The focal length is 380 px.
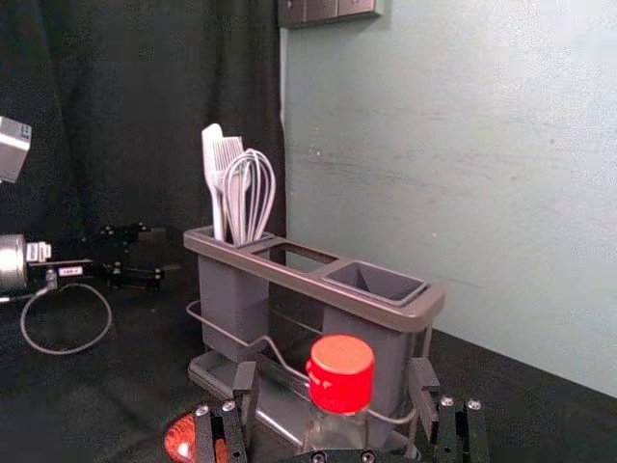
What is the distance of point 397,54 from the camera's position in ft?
2.549

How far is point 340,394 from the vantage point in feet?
0.528

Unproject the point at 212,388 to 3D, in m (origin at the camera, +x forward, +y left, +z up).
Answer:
(0.377, 0.095, -0.156)

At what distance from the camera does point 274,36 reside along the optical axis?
3.003ft

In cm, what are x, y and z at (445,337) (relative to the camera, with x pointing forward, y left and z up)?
(50.7, -18.5, -14.1)

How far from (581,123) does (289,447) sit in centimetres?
65.5

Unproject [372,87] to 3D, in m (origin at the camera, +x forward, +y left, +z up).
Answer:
(0.826, -0.142, 0.317)

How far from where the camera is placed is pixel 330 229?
0.986 m

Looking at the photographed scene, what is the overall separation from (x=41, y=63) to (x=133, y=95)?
0.541 ft

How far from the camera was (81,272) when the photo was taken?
1.323ft

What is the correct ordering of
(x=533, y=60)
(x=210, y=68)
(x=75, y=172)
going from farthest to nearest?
(x=210, y=68) > (x=75, y=172) > (x=533, y=60)

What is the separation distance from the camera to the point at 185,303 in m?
0.555

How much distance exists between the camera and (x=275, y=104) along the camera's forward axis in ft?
3.175

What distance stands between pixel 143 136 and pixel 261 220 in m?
0.622

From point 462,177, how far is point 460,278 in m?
0.211

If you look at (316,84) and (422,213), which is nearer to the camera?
(422,213)

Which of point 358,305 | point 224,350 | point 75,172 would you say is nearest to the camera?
point 358,305

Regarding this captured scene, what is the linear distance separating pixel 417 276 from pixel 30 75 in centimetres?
86.1

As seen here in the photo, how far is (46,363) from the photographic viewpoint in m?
0.415

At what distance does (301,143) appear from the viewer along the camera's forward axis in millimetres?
986

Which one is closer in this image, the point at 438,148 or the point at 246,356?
the point at 246,356

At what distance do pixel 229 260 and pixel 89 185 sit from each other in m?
0.637

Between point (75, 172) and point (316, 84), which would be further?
point (316, 84)
